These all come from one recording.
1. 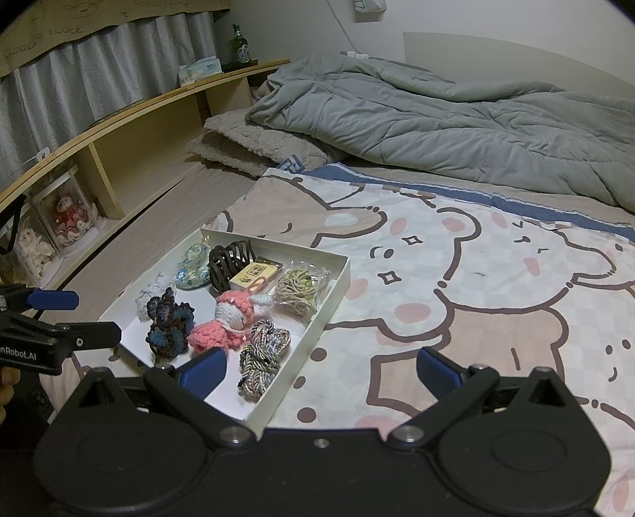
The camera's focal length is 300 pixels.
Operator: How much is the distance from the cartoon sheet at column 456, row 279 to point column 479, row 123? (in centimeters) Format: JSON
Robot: {"estimate_cm": 59.9}
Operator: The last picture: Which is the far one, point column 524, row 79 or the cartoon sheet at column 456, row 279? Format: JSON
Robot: {"estimate": "point column 524, row 79"}
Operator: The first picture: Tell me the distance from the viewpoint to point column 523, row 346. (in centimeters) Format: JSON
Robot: {"estimate_cm": 31.1}
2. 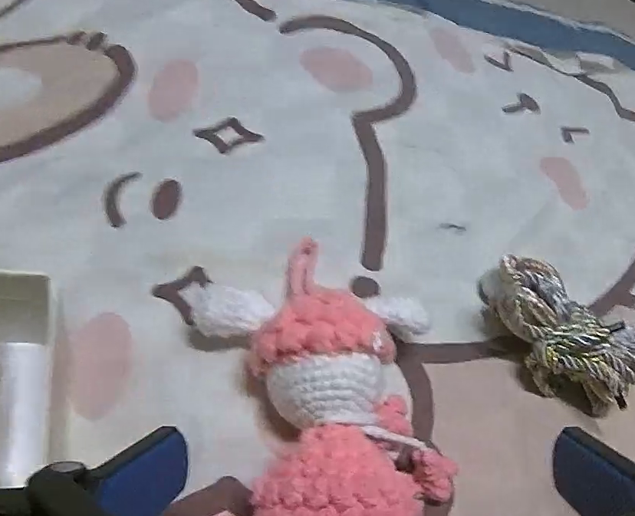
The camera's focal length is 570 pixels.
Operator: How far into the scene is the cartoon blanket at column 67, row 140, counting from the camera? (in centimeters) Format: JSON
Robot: {"estimate_cm": 29.0}
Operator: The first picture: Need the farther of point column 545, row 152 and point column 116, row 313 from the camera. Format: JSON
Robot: {"estimate": "point column 545, row 152"}
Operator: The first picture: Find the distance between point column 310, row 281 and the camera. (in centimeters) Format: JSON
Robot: {"estimate_cm": 41.0}
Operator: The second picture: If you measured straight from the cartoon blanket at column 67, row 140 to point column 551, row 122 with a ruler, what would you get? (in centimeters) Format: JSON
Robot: {"estimate_cm": 32.4}
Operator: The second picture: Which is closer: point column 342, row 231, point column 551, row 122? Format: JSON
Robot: {"estimate": "point column 342, row 231"}
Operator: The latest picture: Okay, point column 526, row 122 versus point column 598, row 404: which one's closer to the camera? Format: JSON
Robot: {"estimate": "point column 598, row 404"}
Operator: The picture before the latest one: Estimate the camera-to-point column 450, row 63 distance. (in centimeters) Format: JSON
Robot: {"estimate_cm": 87.5}
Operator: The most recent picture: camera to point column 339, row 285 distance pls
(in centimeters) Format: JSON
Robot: {"estimate_cm": 27.2}
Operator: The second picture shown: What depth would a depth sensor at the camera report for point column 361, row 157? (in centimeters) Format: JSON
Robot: {"estimate_cm": 32.2}
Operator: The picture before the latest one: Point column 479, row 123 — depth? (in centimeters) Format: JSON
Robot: {"estimate_cm": 70.4}
